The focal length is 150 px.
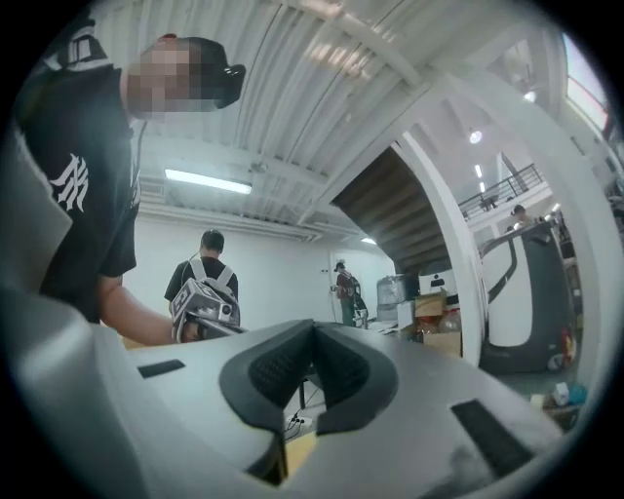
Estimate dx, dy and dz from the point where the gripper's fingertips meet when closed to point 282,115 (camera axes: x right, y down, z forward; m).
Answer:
(-0.284, -1.456, 1.127)

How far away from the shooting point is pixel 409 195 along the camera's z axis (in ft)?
6.013

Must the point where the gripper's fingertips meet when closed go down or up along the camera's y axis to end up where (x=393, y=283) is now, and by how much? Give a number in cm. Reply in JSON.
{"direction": "down", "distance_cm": 43.5}

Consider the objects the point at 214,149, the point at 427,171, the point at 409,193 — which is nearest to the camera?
the point at 427,171

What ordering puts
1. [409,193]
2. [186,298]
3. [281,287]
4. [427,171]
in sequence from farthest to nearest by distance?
[281,287] > [409,193] > [427,171] > [186,298]

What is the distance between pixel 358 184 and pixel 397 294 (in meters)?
1.693

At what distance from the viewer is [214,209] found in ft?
8.746

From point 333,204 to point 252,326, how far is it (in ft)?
8.636

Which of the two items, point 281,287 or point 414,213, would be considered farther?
point 281,287

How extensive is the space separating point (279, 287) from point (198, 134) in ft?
9.284

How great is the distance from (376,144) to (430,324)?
194.6 centimetres

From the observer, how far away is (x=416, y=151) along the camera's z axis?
1114mm

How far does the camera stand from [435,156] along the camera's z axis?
2671 millimetres

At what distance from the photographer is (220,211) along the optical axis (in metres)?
2.771

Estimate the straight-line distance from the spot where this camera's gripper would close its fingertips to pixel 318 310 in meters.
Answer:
3.332

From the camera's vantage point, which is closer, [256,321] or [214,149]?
[214,149]

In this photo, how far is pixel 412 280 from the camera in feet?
6.445

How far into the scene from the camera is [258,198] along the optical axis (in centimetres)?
256.0

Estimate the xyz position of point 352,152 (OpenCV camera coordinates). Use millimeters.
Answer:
(511, -1181, 1589)

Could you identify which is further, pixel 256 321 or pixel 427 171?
pixel 256 321

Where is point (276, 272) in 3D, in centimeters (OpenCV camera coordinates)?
(-70.0, 46.4, 303.6)

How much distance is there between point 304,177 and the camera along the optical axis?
1.956 metres

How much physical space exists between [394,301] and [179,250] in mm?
3722

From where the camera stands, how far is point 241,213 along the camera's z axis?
2.760 meters

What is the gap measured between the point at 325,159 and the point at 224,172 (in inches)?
58.08

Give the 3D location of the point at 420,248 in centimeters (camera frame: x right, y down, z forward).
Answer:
(197.4, -3.6, 232.3)

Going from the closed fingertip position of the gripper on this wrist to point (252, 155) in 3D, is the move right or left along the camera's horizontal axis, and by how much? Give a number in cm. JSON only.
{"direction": "left", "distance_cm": 73.7}
